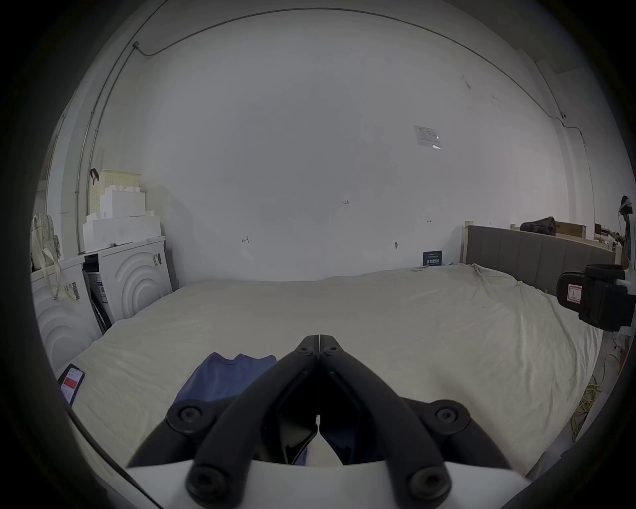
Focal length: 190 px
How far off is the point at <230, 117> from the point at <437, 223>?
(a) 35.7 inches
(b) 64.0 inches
b
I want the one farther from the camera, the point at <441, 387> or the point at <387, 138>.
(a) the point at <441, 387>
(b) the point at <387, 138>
b
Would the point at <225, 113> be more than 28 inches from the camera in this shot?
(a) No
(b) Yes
b
